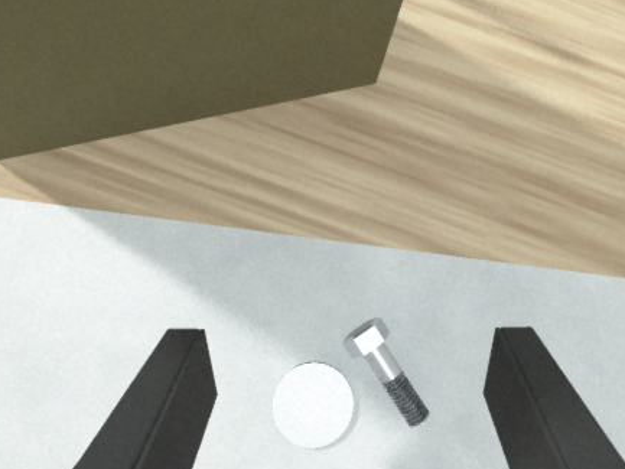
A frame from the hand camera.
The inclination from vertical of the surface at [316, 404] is 90°.
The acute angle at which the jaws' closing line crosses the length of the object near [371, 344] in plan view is 57°.
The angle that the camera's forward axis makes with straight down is 7°.
